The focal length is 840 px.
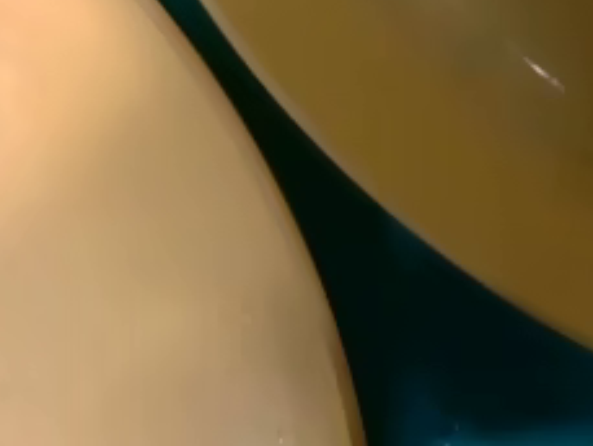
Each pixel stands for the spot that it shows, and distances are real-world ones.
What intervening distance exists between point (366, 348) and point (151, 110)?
4.0 centimetres

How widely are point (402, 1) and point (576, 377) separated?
5.1 cm

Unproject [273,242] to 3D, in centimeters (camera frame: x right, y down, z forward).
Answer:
(-0.3, 0.2, 10.3)

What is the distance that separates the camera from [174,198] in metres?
0.11

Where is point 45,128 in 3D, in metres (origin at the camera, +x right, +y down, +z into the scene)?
(-0.032, -0.012, 0.111)

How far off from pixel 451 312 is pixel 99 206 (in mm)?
47

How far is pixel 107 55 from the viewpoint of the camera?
0.10 m

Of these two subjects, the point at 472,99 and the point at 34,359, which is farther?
the point at 34,359

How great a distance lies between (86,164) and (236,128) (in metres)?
0.02

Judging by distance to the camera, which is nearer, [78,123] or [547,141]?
[547,141]

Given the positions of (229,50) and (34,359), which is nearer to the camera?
(229,50)

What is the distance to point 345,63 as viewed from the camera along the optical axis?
3.46 inches

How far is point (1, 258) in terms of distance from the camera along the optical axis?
0.12m

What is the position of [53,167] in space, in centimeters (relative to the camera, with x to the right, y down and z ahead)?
(-3.1, -0.7, 11.2)

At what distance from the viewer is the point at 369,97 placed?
0.288 ft

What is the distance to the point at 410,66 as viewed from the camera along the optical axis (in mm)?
90

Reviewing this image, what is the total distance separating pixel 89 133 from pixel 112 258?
16 mm

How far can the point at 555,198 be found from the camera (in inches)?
3.45

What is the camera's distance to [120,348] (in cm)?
11.5

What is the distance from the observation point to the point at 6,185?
116 mm

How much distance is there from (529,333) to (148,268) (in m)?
0.05
